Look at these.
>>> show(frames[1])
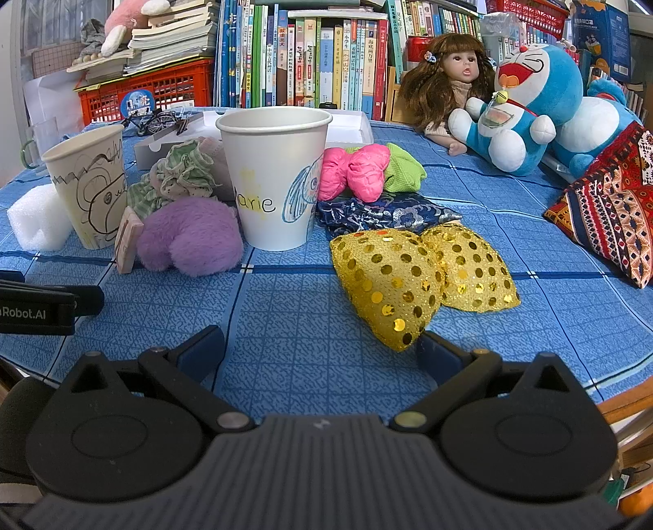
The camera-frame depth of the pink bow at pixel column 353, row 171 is 0.211 m.
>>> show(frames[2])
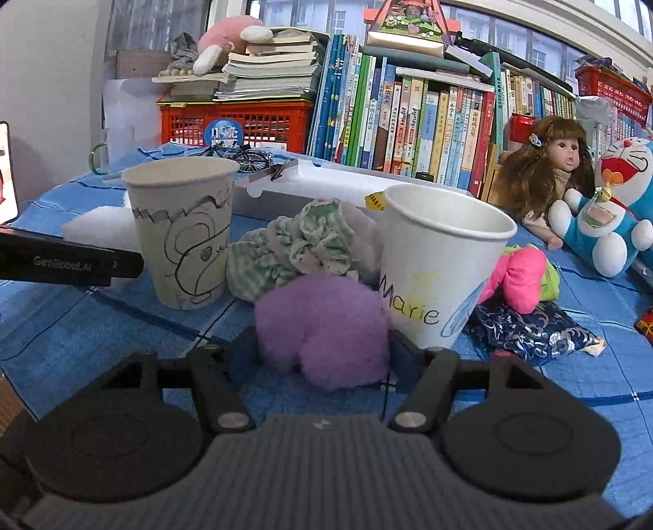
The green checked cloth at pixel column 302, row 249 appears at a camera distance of 0.172 m.
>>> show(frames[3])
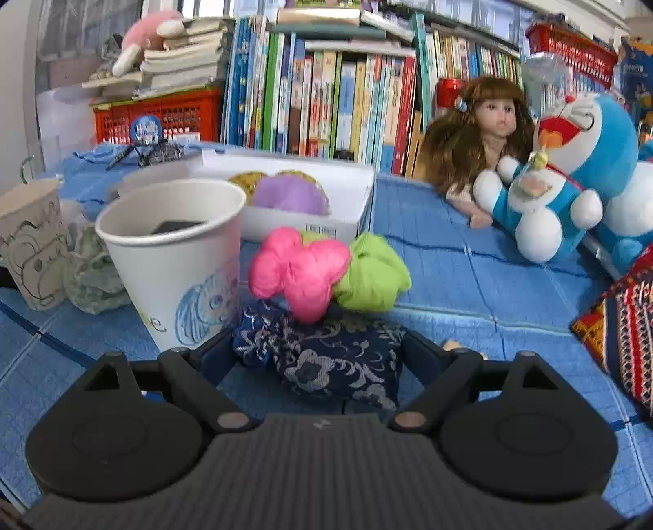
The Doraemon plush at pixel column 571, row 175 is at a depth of 0.241 m.
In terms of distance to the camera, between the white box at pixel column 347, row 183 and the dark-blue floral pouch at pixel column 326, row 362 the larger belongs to the white box.
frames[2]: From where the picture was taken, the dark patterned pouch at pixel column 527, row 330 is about 0.155 m away.
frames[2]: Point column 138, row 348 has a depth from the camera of 0.149 m.
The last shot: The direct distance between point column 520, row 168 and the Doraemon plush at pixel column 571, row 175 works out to 0.115 m.
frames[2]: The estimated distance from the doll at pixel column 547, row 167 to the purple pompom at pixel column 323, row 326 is 0.507 m.
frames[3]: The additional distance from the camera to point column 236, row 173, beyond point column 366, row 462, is 0.391 m.
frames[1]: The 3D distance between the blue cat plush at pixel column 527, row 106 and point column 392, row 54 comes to 0.324 m.
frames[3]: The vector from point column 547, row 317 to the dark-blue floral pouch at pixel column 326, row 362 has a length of 0.220 m.
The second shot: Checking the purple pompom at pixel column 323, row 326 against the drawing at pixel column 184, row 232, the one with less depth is the purple pompom.
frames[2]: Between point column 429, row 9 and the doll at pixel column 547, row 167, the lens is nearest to the doll at pixel column 547, row 167.
